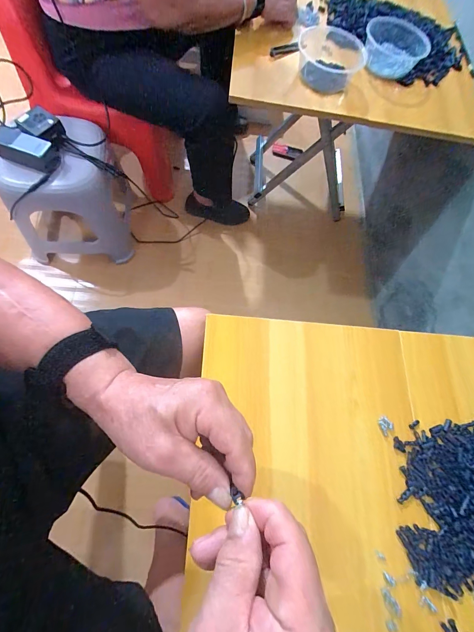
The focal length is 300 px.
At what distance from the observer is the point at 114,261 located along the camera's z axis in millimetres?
1019

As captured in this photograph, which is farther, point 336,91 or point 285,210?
point 285,210

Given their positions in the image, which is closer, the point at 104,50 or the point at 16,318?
the point at 16,318

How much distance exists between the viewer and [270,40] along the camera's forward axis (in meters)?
0.728

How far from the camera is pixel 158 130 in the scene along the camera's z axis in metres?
0.914

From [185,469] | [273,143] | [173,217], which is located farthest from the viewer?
[273,143]

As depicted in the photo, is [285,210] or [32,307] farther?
[285,210]

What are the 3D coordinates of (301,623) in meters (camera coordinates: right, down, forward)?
(0.030, 0.144, 0.139)

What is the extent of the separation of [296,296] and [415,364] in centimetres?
62.5

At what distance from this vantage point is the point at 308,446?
0.372 meters

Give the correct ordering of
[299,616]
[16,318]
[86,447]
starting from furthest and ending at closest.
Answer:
[86,447] > [16,318] > [299,616]

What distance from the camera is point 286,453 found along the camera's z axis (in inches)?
14.44

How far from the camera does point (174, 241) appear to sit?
1083mm

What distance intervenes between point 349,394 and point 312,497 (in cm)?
13.5

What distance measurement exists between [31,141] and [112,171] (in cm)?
20.5

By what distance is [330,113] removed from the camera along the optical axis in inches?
24.42

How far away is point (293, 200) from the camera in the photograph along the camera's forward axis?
3.842 feet

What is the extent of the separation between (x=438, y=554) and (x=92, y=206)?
101.7 centimetres

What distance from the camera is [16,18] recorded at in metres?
0.789

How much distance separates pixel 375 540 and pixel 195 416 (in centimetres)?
30.8

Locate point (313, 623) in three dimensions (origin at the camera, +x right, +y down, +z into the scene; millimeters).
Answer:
(36, 145, 140)

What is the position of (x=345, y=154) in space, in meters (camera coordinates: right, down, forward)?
(0.533, -0.799, 1.473)

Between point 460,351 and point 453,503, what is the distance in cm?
21.0
